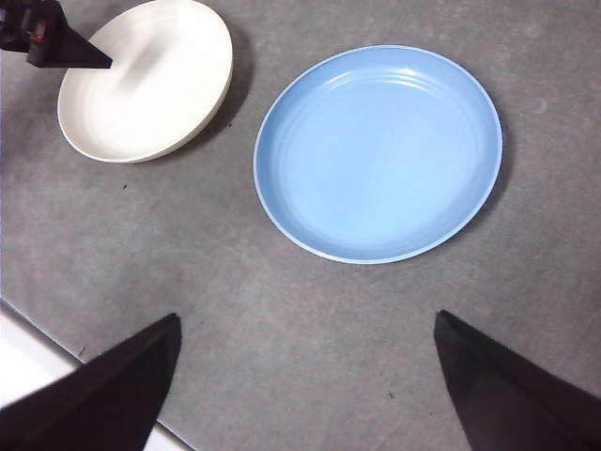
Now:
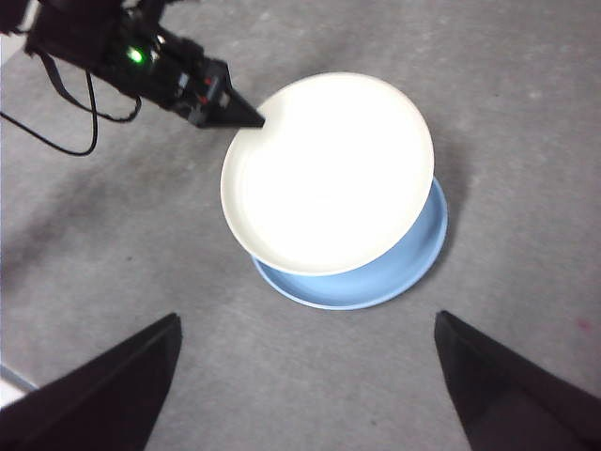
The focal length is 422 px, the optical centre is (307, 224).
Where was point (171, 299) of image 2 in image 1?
[170, 236]
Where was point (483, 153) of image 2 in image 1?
[560, 68]
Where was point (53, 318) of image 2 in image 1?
[46, 248]
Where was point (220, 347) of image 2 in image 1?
[222, 294]
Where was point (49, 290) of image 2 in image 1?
[42, 218]
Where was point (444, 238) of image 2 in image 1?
[497, 179]
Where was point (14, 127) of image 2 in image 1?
hidden
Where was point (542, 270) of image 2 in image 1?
out of view
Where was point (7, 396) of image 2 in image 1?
[1, 329]
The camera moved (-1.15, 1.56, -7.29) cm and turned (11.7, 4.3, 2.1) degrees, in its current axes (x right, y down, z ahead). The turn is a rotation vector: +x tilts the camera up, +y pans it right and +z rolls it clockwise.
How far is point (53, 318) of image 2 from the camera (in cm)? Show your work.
In image 1: (46, 248)
Lens distortion: small
Corrected for the turn = (46, 248) rotated by (-11.7, -4.3, -2.1) degrees = (-8, 352)
Disparity in x = -8 - 53 = -61 px
Pixels from centre = -8 - 307 = -315 px
Depth = (focal length * move right - pixels from centre * move ahead) / disparity = (422 * (-1.15) - (-315) * (-7.29)) / (-61) = (-485.3 - 2296.35) / (-61) = -2781.65 / (-61) = 45.6 cm
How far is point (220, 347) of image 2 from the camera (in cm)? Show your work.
In image 1: (222, 294)
Lens distortion: small
Corrected for the turn = (222, 294) rotated by (-11.7, -4.3, -2.1) degrees = (187, 393)
Disparity in y = 393 - 347 = 46 px
Pixels from centre = 393 - 224 = 169 px
Depth = (focal length * move down - pixels from centre * move ahead) / disparity = (422 * 1.56 - 169 * (-7.29)) / 46 = (658.32 - (-1232.01)) / 46 = 1890.33 / 46 = 41.1 cm
